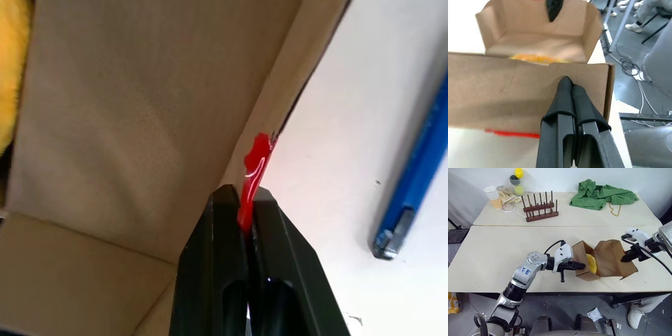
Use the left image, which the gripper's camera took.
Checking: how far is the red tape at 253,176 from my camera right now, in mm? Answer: 69 millimeters
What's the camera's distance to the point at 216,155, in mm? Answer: 138 millimeters
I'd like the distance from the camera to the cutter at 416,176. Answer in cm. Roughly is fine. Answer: 15 centimeters
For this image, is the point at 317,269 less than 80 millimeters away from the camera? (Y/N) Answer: Y
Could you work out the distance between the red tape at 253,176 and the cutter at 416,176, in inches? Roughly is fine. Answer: 5 inches
